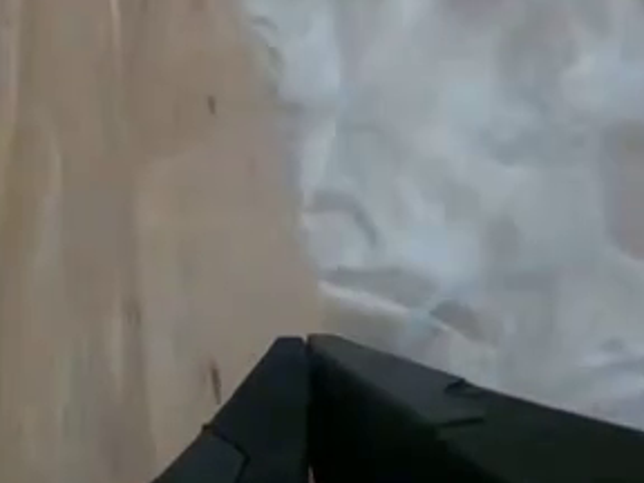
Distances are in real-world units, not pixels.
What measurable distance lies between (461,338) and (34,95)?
8.9cm

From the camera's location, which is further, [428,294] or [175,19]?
[175,19]

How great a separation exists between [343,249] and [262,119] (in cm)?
2.7

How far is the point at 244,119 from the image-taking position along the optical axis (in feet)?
0.413

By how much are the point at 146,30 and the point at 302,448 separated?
9.4 cm

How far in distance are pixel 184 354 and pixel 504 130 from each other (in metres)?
0.063

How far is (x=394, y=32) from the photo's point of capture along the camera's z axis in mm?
127

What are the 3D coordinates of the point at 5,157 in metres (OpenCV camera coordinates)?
(-0.059, -0.016, 0.130)

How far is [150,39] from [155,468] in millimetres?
77

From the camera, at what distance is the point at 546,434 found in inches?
2.54

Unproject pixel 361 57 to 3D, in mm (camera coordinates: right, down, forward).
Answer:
(6, -32, 127)

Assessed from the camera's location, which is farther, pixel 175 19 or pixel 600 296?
pixel 175 19

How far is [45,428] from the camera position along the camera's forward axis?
0.374 feet

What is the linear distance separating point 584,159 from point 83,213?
0.272 ft

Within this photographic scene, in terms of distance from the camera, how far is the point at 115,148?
12.7cm

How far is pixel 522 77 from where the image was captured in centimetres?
12.2

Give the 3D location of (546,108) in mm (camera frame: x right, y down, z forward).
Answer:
(35, -21, 120)

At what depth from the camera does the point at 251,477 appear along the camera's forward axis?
0.200 feet

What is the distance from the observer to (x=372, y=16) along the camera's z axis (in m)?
0.129

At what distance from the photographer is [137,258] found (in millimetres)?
121
